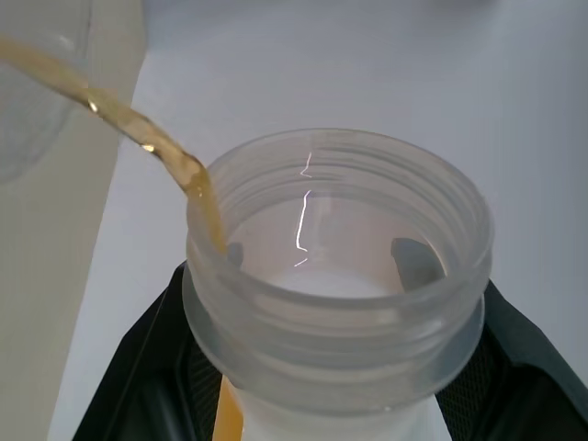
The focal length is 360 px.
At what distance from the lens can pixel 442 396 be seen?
71mm

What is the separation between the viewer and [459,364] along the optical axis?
6.8 cm

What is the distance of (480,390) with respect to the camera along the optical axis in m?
0.06

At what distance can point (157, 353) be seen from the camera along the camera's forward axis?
2.40 inches

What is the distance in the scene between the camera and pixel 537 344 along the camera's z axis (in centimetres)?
6.3

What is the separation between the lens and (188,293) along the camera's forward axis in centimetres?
6.8

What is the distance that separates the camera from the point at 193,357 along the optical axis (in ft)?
0.20
